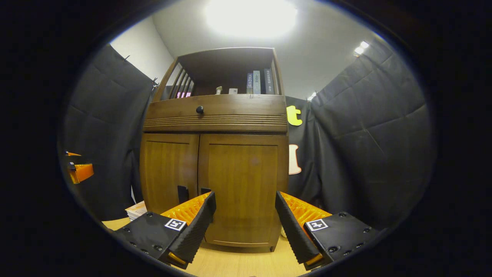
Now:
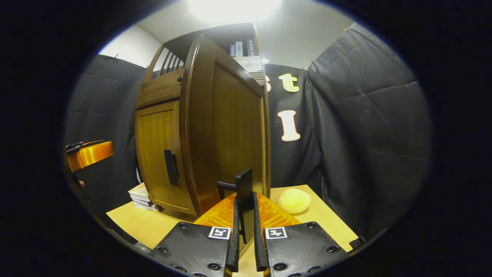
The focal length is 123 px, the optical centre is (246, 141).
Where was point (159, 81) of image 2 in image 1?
[173, 106]
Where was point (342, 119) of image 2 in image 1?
[343, 153]
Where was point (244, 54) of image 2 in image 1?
[262, 87]
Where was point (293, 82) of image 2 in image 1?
[297, 115]
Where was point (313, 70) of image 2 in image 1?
[316, 103]
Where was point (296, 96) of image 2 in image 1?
[299, 130]
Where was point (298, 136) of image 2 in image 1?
[299, 169]
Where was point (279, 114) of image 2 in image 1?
hidden
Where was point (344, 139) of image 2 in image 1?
[344, 172]
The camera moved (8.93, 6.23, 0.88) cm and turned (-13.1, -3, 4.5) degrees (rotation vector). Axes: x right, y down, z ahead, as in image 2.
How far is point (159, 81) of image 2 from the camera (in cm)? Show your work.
Match in image 1: (173, 106)
Lens distortion: too large to triangulate
Depth: about 36.7 cm
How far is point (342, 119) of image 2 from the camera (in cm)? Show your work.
Match in image 1: (343, 153)
Lens distortion: too large to triangulate
Depth: about 69.8 cm
